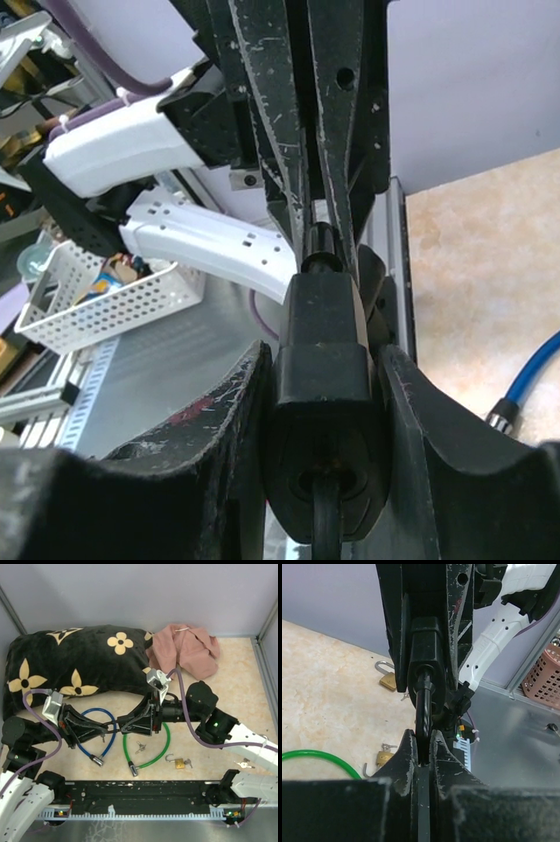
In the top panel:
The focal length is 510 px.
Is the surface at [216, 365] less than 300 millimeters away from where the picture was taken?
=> Nope
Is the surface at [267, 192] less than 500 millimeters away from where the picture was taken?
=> Yep
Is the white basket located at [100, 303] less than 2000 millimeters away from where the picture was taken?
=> Yep
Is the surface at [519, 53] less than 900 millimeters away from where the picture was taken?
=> Yep
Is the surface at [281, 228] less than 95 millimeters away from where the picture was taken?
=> Nope
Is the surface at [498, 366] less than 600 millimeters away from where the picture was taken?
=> Yep
